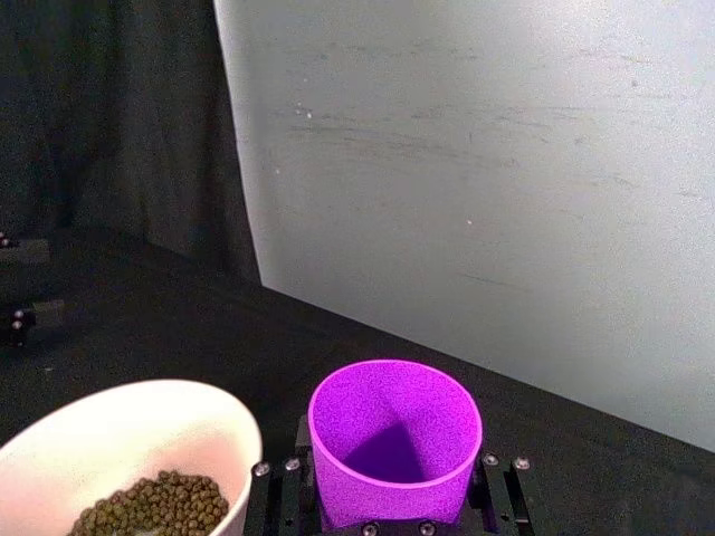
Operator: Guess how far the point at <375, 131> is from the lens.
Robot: 0.733 meters
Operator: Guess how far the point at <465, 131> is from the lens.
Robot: 0.648 meters
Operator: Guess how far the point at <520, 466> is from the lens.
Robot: 0.135 meters
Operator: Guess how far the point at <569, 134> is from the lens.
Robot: 0.573 meters
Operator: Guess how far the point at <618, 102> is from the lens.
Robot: 0.532 meters
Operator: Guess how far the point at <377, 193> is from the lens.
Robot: 0.772 meters
